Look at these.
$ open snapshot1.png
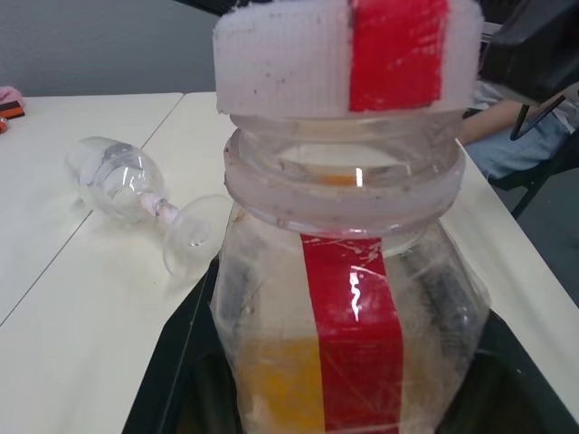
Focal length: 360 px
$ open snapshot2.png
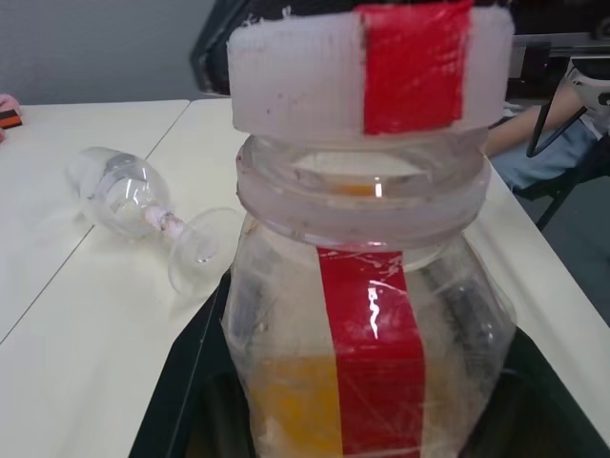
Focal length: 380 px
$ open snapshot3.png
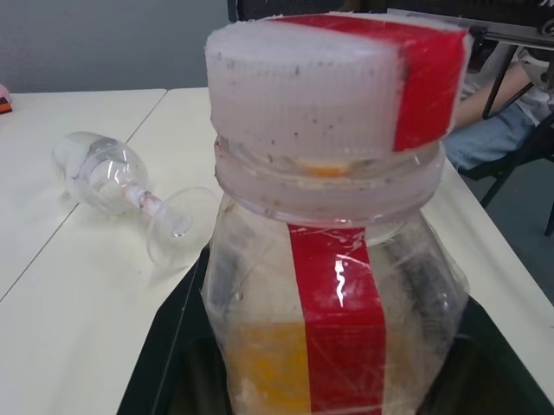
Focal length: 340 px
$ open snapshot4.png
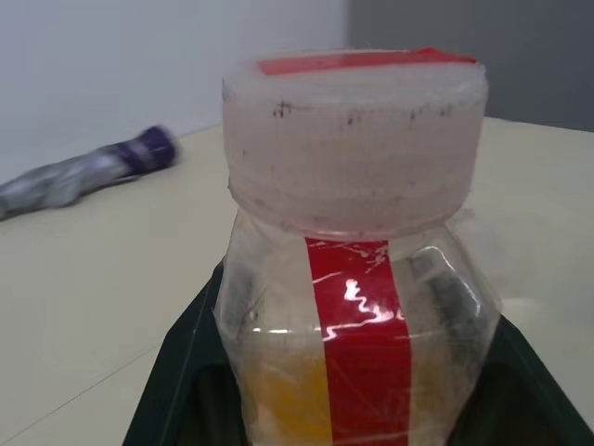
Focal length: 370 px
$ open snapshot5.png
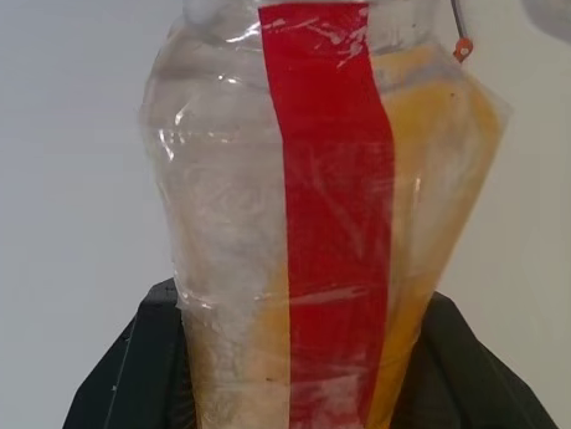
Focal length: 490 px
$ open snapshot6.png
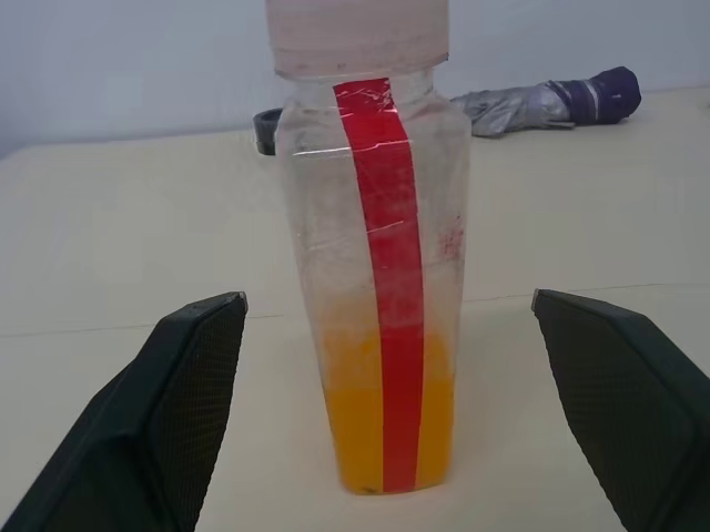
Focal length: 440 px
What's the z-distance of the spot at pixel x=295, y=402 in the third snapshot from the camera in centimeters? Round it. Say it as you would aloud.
six centimetres
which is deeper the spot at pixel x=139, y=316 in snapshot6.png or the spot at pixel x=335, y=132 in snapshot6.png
the spot at pixel x=139, y=316 in snapshot6.png
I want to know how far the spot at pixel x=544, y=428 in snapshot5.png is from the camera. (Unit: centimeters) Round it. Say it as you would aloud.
seven centimetres
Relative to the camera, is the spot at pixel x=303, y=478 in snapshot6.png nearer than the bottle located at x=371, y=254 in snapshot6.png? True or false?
false
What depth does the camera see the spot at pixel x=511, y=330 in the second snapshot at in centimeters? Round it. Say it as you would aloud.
seven centimetres
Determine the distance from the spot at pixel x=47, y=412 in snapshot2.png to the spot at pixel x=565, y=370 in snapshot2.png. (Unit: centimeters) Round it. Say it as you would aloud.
thirty centimetres
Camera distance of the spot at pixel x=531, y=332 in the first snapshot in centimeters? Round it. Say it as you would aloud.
twenty-three centimetres
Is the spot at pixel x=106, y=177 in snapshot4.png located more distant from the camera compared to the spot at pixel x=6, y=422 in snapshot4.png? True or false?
true
